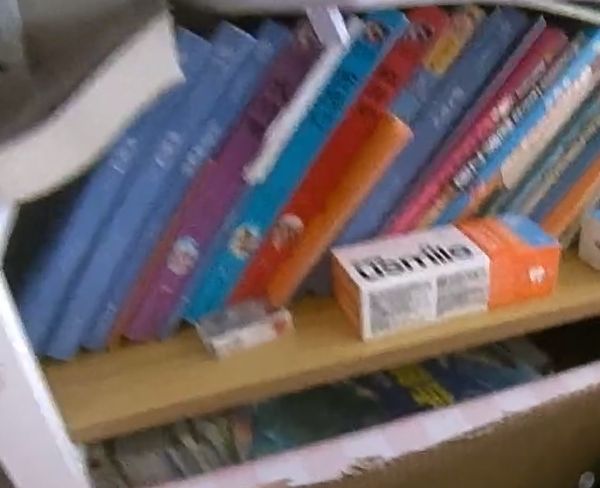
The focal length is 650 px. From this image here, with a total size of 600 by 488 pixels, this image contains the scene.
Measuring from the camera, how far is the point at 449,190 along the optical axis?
432 millimetres

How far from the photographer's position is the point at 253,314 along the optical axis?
16.07 inches

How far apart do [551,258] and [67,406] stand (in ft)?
1.060

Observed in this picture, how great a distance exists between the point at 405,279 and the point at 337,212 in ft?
0.196

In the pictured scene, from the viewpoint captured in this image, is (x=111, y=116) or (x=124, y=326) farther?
(x=124, y=326)

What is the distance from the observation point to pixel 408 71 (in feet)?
1.297

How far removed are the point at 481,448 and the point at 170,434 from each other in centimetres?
26.3

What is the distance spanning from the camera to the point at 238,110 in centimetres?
37.8

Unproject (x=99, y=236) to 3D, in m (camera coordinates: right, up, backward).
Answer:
(-0.121, 0.007, -0.385)

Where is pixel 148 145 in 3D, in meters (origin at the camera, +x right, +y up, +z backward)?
(-0.087, 0.059, -0.372)

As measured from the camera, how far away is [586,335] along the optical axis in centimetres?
55.9

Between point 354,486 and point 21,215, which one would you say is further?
point 21,215

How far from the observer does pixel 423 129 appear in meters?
0.412

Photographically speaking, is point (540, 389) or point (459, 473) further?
point (540, 389)

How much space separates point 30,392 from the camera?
12.40 inches

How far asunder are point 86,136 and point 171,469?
235mm

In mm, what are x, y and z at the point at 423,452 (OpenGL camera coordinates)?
(43, -71, -215)

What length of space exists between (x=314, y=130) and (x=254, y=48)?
6.2 centimetres

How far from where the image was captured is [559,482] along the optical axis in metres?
0.240

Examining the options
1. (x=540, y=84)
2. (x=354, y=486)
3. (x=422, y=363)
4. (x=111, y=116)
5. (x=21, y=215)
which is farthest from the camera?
(x=422, y=363)

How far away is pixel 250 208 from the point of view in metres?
0.401

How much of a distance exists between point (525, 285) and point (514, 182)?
79 millimetres

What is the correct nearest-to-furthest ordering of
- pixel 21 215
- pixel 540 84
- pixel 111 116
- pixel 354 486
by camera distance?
pixel 354 486, pixel 111 116, pixel 21 215, pixel 540 84
